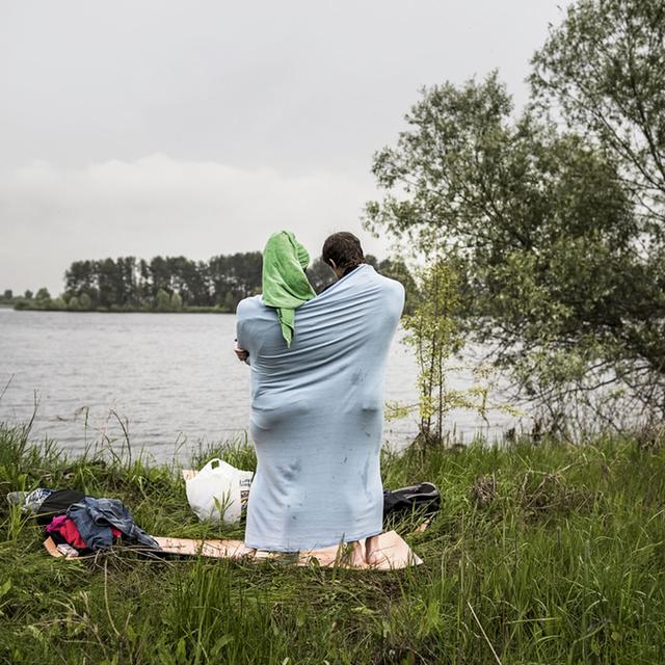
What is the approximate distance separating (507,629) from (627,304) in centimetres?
872

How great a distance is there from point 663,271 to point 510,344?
2273mm

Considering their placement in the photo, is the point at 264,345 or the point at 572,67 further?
the point at 572,67

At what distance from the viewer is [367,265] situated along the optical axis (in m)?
4.93

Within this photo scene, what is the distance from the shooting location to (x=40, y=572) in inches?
165

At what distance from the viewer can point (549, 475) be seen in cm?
555

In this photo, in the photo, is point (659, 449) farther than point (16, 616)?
Yes

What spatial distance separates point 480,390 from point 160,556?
4.36 meters

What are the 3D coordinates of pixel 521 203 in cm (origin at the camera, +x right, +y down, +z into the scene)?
(271, -186, 1157)

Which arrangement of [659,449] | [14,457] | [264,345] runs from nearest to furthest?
[264,345] → [14,457] → [659,449]

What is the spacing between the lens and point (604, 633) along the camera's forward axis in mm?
3514

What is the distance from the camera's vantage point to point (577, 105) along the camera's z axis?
11633mm

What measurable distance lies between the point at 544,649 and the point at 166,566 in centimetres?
207

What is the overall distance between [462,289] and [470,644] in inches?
348

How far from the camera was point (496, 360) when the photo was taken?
38.5 feet

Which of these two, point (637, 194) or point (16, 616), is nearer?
point (16, 616)

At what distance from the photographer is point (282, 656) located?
3.16 m

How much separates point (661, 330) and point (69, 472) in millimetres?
8389

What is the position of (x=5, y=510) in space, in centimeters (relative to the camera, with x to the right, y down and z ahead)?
(-207, 113, 512)

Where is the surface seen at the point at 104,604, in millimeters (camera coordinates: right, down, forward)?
(-1010, 1204, 3572)

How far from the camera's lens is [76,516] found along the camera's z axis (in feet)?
15.4

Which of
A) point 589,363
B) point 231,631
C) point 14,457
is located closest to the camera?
point 231,631

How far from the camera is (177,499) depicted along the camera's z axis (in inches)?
242
